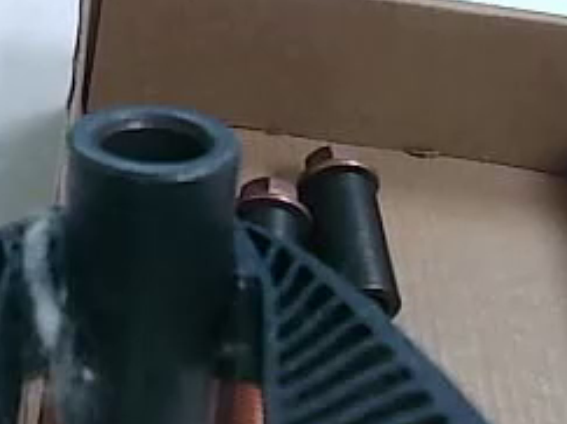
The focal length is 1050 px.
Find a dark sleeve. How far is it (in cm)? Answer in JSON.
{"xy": [148, 192], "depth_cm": 11.2}
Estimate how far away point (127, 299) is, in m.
0.117
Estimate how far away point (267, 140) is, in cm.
29.3
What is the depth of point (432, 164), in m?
0.297
